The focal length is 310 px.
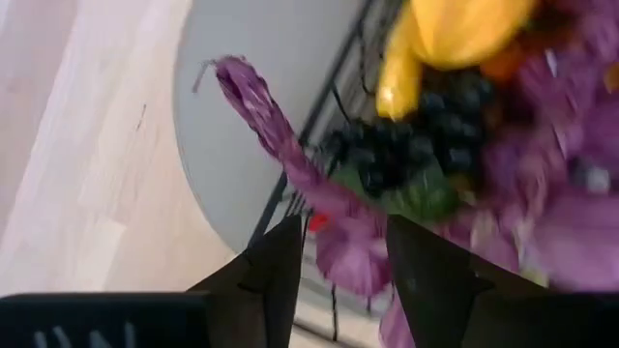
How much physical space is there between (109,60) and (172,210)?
133 millimetres

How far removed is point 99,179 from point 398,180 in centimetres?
24.7

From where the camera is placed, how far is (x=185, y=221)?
0.910 feet

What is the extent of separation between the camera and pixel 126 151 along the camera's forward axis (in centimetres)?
26.8

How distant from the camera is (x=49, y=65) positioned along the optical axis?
248 millimetres

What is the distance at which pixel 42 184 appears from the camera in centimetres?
26.1

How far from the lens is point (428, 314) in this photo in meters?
0.07

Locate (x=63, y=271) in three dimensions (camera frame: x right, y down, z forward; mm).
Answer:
(-216, 81, 268)

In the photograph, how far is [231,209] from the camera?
0.890 feet

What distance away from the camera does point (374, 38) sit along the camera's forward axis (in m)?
0.25

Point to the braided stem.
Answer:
(261, 110)

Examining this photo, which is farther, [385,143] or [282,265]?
[385,143]

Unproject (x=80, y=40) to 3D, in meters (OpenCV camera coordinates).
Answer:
(-0.184, -0.109, 0.246)

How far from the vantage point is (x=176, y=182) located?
0.897ft

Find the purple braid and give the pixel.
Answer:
[350,256]

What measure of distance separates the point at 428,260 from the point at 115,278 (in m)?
0.29

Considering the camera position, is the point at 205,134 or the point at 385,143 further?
the point at 205,134

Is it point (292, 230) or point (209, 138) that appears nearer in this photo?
point (292, 230)

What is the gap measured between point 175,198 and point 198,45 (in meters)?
0.13
